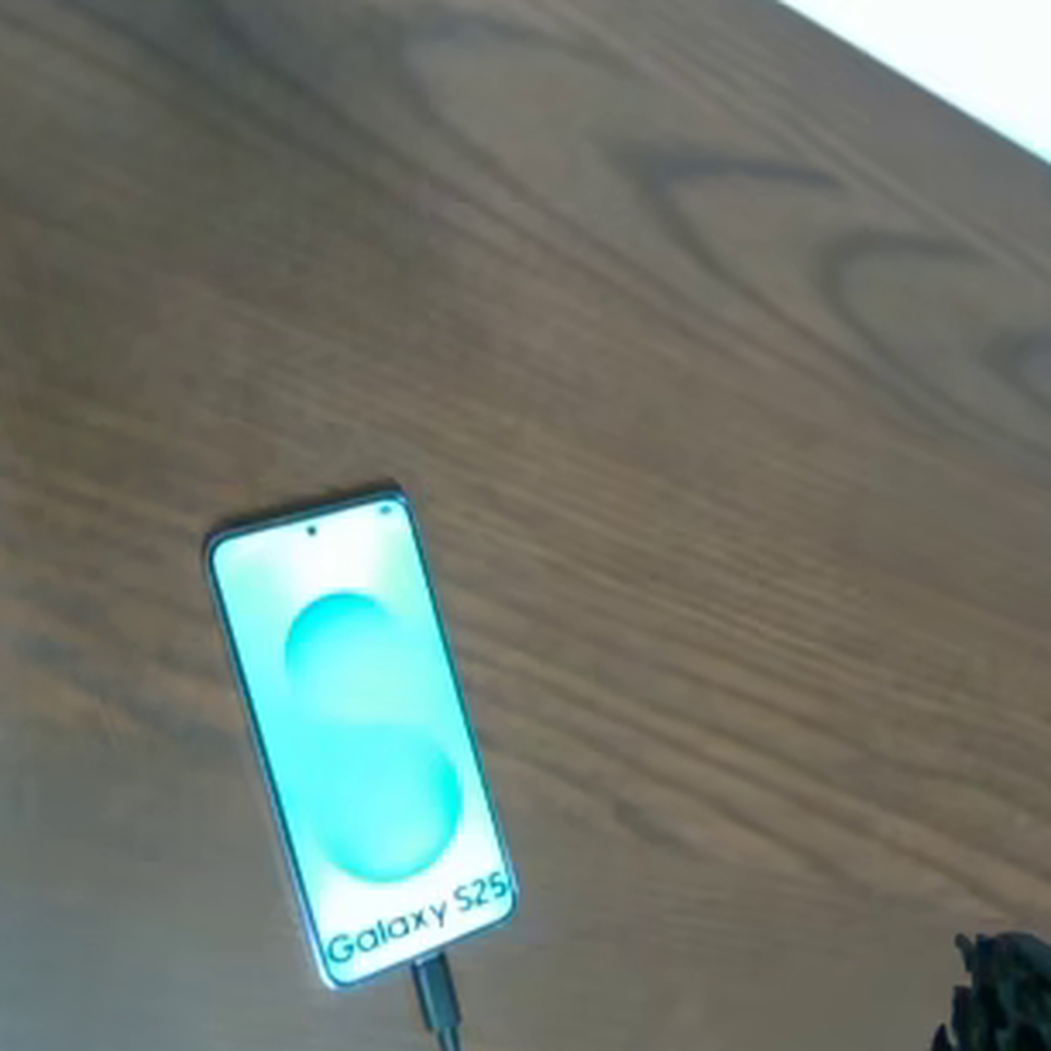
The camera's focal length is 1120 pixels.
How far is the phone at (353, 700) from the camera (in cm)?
35.8
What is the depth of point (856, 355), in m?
0.467
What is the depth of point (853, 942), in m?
0.441
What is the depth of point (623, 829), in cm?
40.2
